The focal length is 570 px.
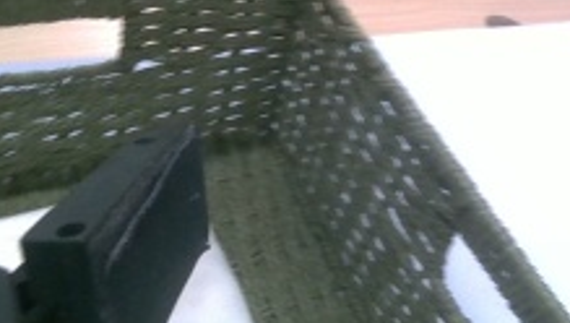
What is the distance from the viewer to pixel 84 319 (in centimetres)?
7.1

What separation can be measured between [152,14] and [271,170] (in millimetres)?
111

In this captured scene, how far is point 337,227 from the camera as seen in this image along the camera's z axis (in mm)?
284

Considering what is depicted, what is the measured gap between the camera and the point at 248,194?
12.20 inches

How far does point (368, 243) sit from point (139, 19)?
0.142 metres

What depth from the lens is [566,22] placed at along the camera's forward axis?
53.8 cm

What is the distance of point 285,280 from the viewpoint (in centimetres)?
28.1

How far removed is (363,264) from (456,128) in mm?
168

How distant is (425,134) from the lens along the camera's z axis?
7.98 inches

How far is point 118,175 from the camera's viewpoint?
83 mm

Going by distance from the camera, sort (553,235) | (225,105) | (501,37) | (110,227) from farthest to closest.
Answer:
1. (501,37)
2. (553,235)
3. (225,105)
4. (110,227)

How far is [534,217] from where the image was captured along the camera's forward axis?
352mm

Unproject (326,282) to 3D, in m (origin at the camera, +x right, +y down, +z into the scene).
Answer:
(0.022, 0.059, 0.284)

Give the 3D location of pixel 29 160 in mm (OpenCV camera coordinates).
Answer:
(-118, -1, 282)

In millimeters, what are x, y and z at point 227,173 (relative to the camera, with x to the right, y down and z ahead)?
(-30, 6, 318)

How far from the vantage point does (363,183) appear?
25.2 cm

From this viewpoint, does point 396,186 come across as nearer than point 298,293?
Yes

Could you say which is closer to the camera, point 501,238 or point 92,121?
point 501,238

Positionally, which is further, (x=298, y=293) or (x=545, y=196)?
(x=545, y=196)

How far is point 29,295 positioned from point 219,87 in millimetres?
238

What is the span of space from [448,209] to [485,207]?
0.60 inches

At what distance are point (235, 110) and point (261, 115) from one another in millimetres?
17

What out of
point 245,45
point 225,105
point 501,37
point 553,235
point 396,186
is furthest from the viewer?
point 501,37
